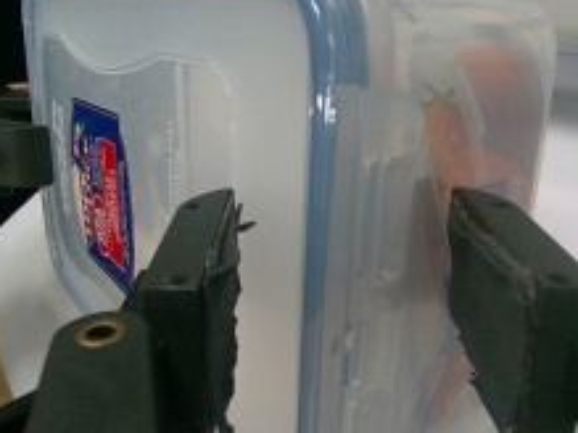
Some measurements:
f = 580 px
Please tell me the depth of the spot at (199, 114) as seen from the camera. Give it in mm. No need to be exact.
around 128 millimetres
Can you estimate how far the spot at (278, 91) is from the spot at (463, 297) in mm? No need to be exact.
around 45 millimetres
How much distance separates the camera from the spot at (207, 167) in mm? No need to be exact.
around 129 millimetres
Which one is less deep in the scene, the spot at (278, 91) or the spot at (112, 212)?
the spot at (278, 91)
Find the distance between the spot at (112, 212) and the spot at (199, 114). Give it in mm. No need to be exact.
around 86 millimetres
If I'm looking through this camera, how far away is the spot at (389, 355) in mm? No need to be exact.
around 97 millimetres
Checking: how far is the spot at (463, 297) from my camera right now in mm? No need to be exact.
around 93 millimetres
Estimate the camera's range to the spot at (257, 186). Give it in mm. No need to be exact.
around 100 millimetres
